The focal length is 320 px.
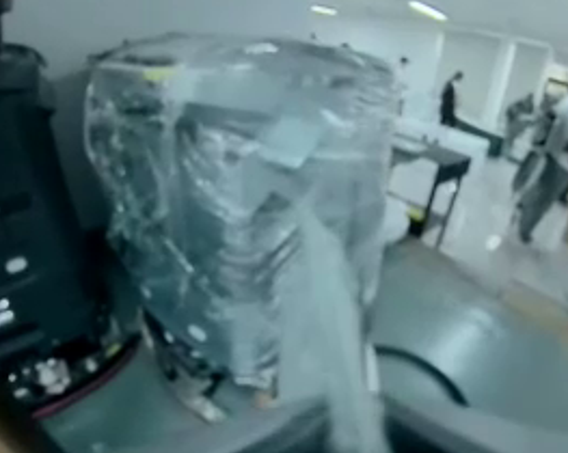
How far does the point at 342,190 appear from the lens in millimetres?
719

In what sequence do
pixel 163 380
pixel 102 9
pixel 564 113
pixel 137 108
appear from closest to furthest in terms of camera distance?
pixel 137 108 → pixel 163 380 → pixel 102 9 → pixel 564 113

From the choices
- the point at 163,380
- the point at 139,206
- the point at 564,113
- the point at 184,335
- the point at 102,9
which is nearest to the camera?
the point at 139,206

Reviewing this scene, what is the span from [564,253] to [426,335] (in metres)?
2.307

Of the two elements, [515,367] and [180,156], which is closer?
[180,156]

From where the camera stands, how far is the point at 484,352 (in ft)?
3.959

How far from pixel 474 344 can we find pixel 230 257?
1.226 meters

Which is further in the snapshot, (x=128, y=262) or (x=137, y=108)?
(x=128, y=262)

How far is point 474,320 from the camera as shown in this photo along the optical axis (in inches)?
54.53

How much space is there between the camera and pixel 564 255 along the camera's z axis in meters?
2.335

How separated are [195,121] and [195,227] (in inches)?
7.97

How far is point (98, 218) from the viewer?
1.700m

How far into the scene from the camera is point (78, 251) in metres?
0.940

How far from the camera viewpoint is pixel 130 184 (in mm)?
680

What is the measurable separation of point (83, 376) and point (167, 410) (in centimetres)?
30.1

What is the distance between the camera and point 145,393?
1033 mm

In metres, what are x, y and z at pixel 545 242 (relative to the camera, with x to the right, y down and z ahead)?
(2.535, 0.148, 2.538)

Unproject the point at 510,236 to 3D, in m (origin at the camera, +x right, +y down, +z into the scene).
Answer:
(2.130, 0.083, 2.600)

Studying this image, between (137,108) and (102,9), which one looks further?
(102,9)

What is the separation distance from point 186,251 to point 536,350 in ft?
5.235

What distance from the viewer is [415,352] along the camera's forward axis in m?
1.205

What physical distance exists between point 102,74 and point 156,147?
256mm

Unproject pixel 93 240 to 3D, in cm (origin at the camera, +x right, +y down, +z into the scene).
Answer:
(-103.6, 7.0, 171.1)
